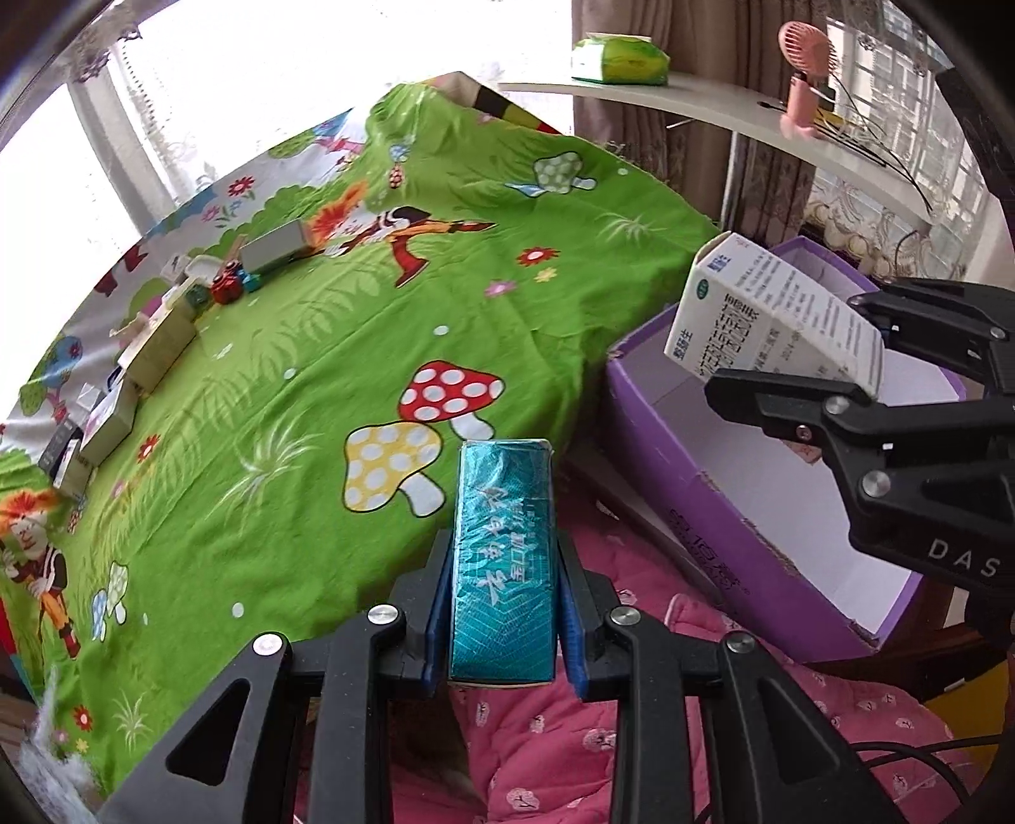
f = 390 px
Q1. If the photo were mistakenly rotated 180 degrees and then flipped top-to-bottom, which side of centre would the white box at <771, 311> be on, right or left?
A1. left

Q2. After the wrist spins the camera 180 degrees about its viewing axis, where does the carton at <698, 508> appear, left or right?
A2. left

Q3. Relative to the white box at <771, 311>, is the camera's pointing error a rightward one?
A3. no

Q4. If I add a logo on one half, which half makes it overlap the part of the carton at <698, 508>, left or right?
A4. right

